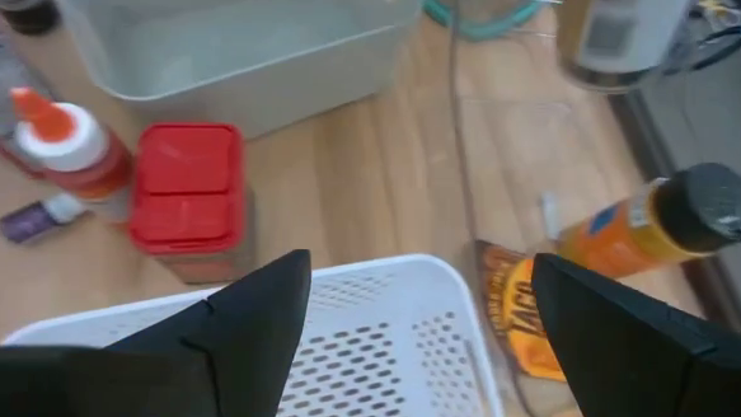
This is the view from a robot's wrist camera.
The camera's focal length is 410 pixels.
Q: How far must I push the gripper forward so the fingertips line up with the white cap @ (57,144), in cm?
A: roughly 7.2 centimeters
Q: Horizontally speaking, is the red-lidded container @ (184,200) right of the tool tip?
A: no
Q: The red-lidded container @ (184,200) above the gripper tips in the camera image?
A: yes
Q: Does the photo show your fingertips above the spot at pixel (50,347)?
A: yes
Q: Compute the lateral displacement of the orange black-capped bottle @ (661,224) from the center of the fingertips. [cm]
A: 13.4 centimeters to the right
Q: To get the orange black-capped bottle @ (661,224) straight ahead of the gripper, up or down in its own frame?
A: down
